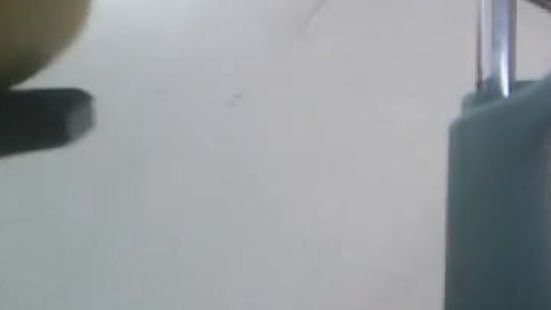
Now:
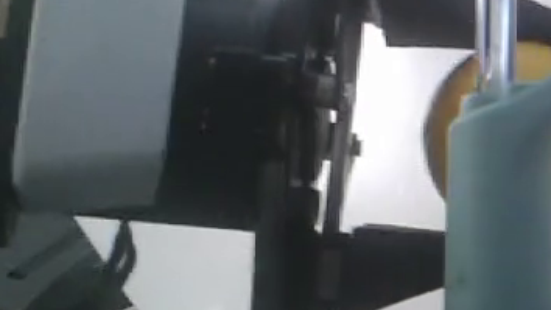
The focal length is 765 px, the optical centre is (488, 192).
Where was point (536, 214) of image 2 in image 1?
moved
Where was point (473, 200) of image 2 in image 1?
moved
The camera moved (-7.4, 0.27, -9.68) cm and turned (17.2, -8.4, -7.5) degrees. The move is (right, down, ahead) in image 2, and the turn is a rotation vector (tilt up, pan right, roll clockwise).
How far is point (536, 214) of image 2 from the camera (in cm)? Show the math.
Match in image 1: it moved, so can't triangulate
Depth by eye ~ 10.9 cm
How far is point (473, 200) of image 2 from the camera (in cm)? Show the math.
Match in image 1: it moved, so can't triangulate
Depth by eye ~ 10.9 cm
